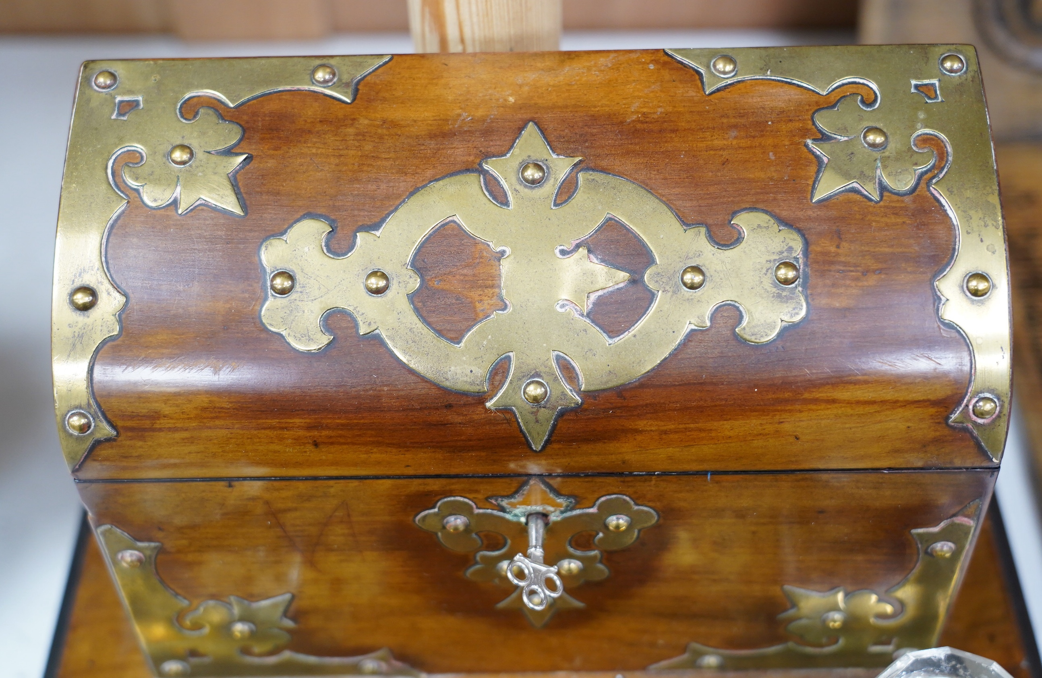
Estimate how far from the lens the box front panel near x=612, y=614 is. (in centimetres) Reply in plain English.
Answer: It's roughly 37.9 cm from the lens.
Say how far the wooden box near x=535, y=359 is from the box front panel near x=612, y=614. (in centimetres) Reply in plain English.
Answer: Roughly 8.4 cm in a straight line.
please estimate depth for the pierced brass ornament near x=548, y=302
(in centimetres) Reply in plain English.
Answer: It's 33.8 cm away.
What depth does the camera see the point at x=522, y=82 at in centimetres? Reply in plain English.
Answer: About 35.5 cm.
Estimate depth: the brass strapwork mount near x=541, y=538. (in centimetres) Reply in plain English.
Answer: 35.1 cm from the camera.
